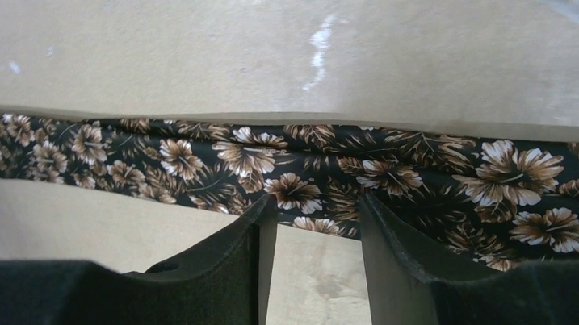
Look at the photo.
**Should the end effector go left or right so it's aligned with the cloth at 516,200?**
Right.

